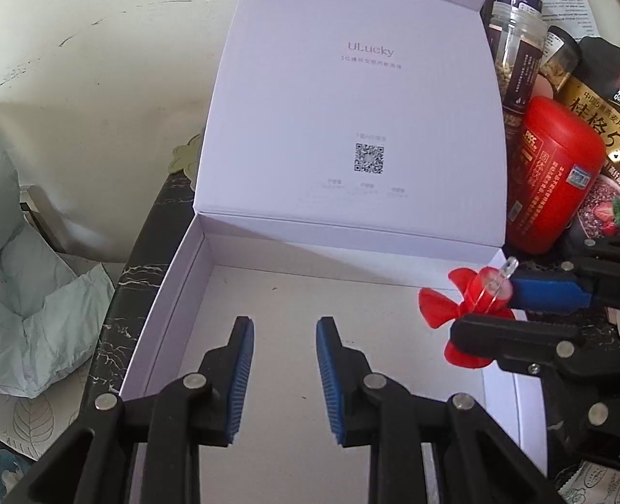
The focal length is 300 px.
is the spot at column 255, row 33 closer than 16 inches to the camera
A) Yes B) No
A
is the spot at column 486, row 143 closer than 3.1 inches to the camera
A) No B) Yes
A
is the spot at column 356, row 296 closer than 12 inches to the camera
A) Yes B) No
A
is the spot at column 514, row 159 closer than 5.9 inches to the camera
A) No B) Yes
A
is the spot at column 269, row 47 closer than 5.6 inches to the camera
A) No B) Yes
A
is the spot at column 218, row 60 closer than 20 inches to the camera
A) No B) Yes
B
